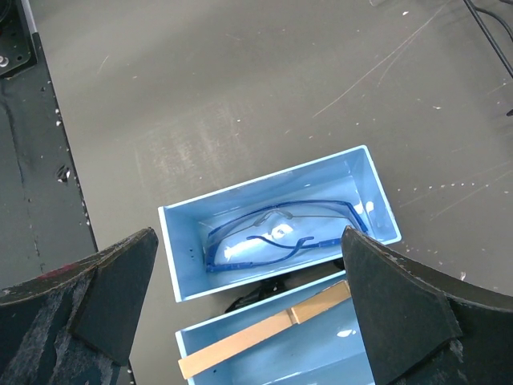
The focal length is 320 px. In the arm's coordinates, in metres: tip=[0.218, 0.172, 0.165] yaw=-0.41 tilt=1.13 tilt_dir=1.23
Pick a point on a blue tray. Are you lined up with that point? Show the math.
Blue tray: pixel (345, 176)
Where the gripper would land, going straight down: (272, 256)
Error right in the image ≈ 0.068 m
Error up in the image ≈ 0.073 m
Image right, in the arm's axes = (cos(yaw), sin(yaw)) = (cos(-0.41), sin(-0.41)) = (0.917, -0.399)
Image up, in the arm's axes = (-sin(yaw), cos(yaw)) = (0.399, 0.917)
Move = error right × image right + error up × image up = 0.068 × (0.917, -0.399) + 0.073 × (0.399, 0.917) = (0.091, 0.040) m
Target = tip + move = (0.218, 0.172) + (0.091, 0.040) = (0.309, 0.212) m
Distance to move = √(0.091² + 0.040²) = 0.099 m
Lined up (within 0.02 m)? 0.099 ≥ 0.02, so no
